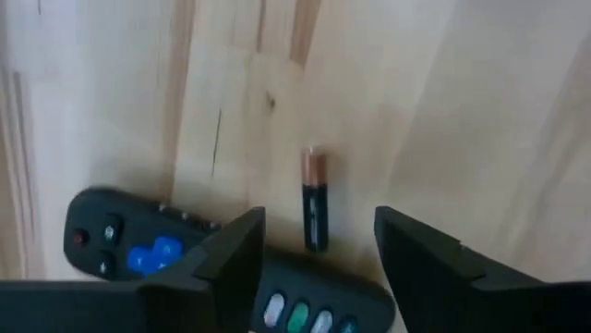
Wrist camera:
The spot at pixel 32,209 to the dark remote located at 129,242, how far? A rough figure will do. Say it as you would aloud.
six centimetres
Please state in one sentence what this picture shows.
The picture shows a gripper positioned over a wooden surface on which a dark remote control and a small black cylindrical object with a copper-coloured end are lying.
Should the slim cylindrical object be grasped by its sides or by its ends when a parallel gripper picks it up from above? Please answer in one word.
Sides
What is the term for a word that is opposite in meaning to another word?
An antonym
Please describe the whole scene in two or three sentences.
A pale wooden surface with visible grain fills most of the view. A dark remote control with coloured buttons lies across the lower left, and a slim black object with a copper-coloured end rests just above it. Two dark gripper fingers extend into the view from the bottom edge.
Range to the spot at pixel 125,178? A rough figure will do. Say it as you would aloud.
thirteen centimetres
What's the range from the camera to the spot at pixel 498,166? A rough figure will do. Say it as you would aloud.
eleven centimetres
Is the spot at pixel 32,209 nearer to the camera than the spot at pixel 495,171, or the other way round?
the spot at pixel 495,171
